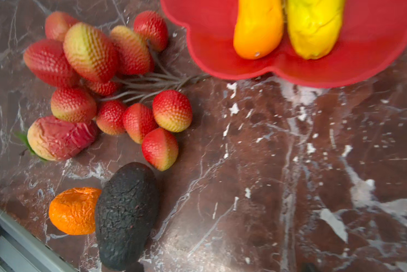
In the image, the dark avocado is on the left.
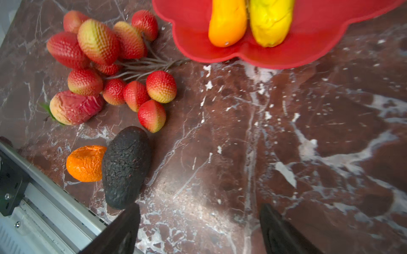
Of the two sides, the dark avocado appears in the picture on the left.
